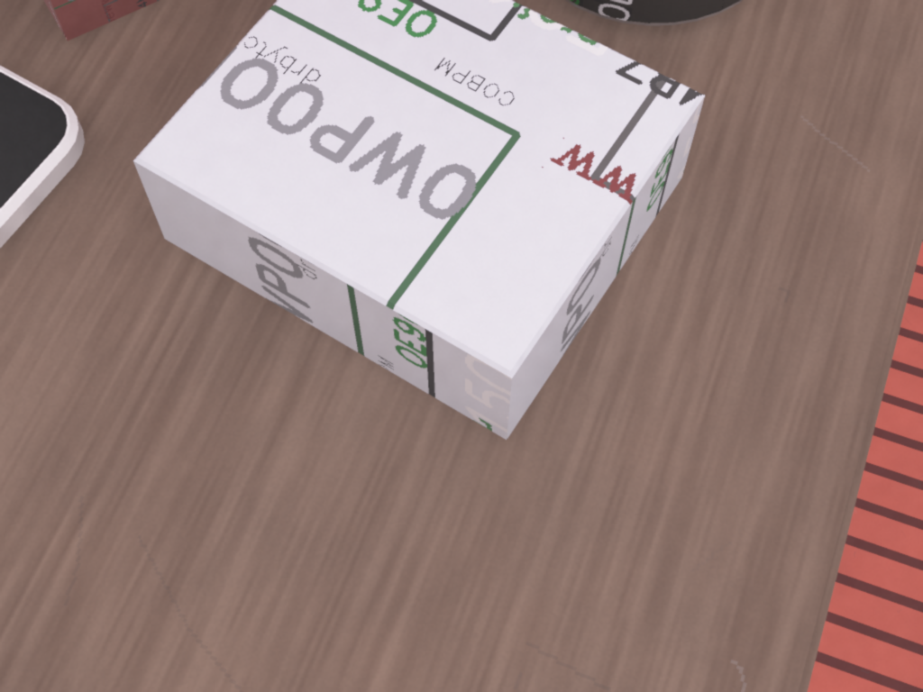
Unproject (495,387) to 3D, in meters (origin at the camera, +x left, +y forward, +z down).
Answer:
(-0.006, 0.238, 0.008)

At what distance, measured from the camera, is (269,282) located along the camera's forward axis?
0.261 metres

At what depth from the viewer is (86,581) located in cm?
24.5

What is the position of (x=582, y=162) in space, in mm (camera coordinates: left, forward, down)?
(-24, 249, -36)

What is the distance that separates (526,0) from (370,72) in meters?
0.065

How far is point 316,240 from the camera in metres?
0.241

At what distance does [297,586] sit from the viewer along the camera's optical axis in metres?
0.244

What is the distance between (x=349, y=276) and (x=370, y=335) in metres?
0.019

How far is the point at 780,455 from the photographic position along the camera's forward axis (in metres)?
0.256

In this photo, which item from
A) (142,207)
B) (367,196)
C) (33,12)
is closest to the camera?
(367,196)

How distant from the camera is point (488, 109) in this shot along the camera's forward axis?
10.03 inches

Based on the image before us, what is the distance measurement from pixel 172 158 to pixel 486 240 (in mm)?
64

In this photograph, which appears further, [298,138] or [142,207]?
[142,207]

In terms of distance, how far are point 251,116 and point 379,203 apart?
1.29 inches

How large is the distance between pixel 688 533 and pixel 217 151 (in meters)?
0.118

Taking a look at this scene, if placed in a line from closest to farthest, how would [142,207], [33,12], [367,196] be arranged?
[367,196] → [142,207] → [33,12]

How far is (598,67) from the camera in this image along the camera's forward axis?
259mm

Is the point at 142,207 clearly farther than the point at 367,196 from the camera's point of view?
Yes

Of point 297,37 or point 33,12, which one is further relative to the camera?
point 33,12

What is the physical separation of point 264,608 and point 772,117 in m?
0.156

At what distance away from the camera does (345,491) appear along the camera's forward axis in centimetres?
25.3

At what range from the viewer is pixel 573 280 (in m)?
0.238

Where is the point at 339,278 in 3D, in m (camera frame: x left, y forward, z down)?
(0.023, 0.239, -0.012)
